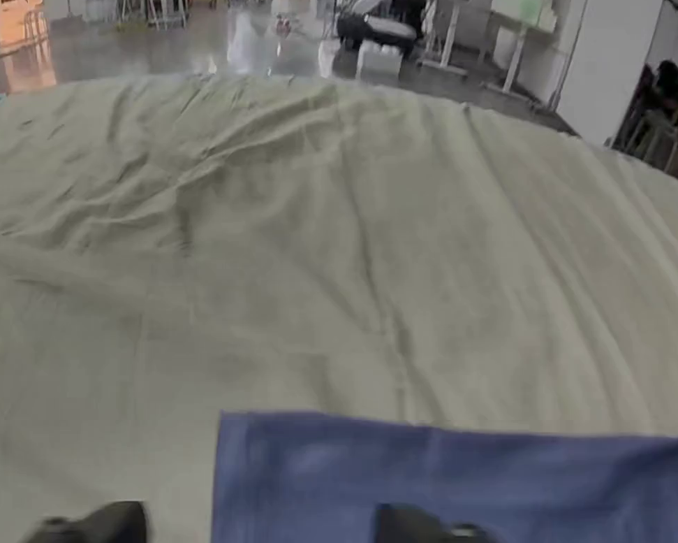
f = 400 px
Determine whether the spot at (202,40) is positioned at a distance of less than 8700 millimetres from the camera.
yes

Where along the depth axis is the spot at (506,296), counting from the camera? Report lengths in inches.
about 11.3 inches

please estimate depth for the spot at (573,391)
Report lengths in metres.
about 0.232 metres

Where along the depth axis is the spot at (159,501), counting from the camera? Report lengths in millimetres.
about 136 millimetres

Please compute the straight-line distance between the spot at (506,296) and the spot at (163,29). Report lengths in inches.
about 202.6 inches

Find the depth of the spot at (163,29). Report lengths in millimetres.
about 3939 millimetres

